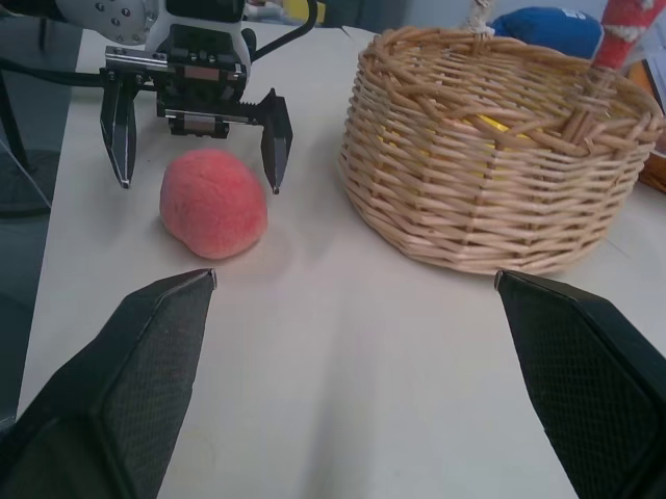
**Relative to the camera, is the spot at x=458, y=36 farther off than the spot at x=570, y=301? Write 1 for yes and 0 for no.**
1

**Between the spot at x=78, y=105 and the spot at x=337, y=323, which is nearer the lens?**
spot at x=337, y=323

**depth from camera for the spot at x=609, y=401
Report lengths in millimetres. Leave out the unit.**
63

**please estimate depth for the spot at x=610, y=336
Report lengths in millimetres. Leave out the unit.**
65

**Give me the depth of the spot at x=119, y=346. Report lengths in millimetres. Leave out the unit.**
61

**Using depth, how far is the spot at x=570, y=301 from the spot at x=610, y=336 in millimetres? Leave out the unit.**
10

